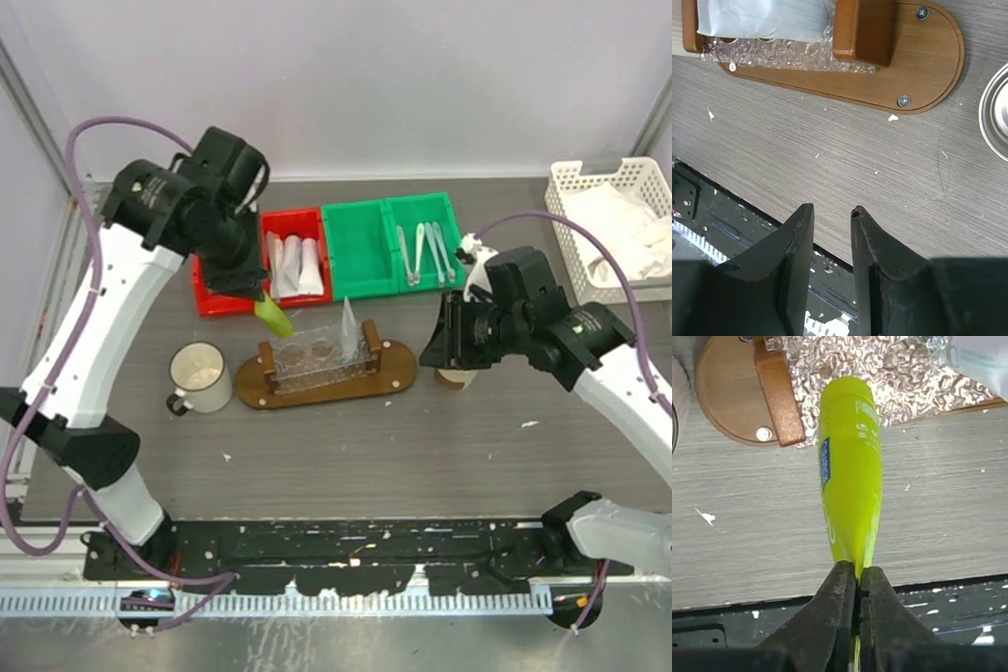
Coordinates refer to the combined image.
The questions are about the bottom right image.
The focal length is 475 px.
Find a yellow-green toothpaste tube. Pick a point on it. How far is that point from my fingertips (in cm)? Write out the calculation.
Where the fingertips would meet: at (855, 572), depth: about 14.9 cm
Yellow-green toothpaste tube: at (850, 470), depth: about 16.2 cm
Ahead = object depth - fingertip depth = 16.2 - 14.9 = 1.3 cm
Right of the fingertips: about -0.2 cm
Down from the fingertips: about -3.3 cm
Distance = sqrt(ahead^2 + right^2 + down^2) = sqrt(1.3^2 + (-0.2)^2 + (-3.3)^2) = 3.6 cm
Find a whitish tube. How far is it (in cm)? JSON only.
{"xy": [1007, 357], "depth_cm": 25.6}
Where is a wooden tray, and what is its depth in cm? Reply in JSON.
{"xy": [728, 370], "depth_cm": 36.2}
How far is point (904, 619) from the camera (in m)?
0.095
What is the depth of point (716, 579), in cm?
47.2
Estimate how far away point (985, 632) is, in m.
0.573
